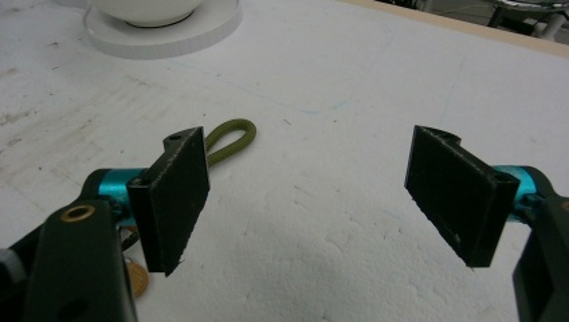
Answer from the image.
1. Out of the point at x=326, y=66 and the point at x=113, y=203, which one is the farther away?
the point at x=326, y=66
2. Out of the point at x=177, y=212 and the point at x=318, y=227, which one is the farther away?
the point at x=318, y=227
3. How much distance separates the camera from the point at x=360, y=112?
approx. 0.226 metres
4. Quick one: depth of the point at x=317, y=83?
approx. 0.250 metres
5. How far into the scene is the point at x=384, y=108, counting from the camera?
approx. 0.228 metres
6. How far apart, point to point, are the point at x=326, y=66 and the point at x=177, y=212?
approx. 0.219 metres
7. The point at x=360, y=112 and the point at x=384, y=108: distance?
approx. 0.020 metres
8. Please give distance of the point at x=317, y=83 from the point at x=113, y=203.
approx. 0.203 metres
